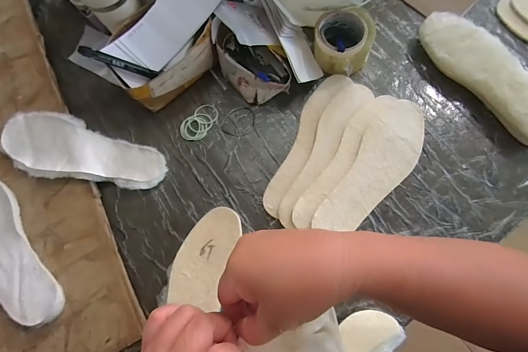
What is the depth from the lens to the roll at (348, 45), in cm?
53.1
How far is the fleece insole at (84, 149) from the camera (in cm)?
52.0
